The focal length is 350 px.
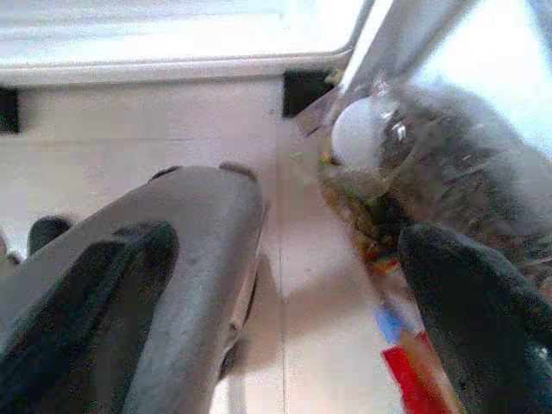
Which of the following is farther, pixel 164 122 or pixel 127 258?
pixel 164 122

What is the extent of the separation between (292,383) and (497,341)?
0.524 meters

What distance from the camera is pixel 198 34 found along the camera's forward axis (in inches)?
17.96

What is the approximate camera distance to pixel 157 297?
89 mm

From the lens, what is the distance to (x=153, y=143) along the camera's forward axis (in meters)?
0.512

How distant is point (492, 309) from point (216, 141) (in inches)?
18.44

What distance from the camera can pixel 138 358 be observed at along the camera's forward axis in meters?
0.080

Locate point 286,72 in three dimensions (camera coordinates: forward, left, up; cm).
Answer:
(45.2, -1.4, 16.9)

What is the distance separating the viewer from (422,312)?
0.303 feet

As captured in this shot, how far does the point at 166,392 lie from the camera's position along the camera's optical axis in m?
0.083

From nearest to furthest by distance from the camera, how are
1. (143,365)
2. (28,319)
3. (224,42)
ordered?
(28,319) → (143,365) → (224,42)

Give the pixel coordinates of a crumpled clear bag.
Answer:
[448, 172]

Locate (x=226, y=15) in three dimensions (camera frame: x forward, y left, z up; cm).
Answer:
(41.5, 5.9, 22.4)

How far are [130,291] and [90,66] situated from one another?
509 mm

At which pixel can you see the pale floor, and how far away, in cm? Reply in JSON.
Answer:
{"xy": [147, 129], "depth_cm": 50.7}

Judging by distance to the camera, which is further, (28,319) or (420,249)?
(420,249)

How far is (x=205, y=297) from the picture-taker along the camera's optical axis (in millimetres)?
112

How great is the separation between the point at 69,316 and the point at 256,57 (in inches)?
17.54

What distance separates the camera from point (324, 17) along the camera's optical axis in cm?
38.8
